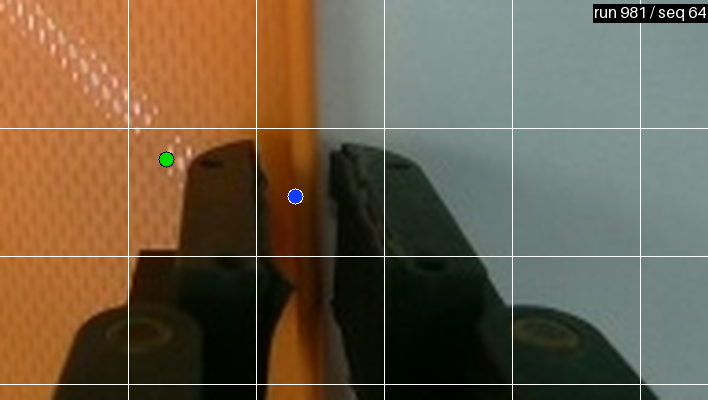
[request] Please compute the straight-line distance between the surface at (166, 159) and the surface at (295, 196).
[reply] 0.019 m
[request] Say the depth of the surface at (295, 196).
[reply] 0.098 m
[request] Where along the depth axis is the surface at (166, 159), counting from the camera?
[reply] 0.103 m
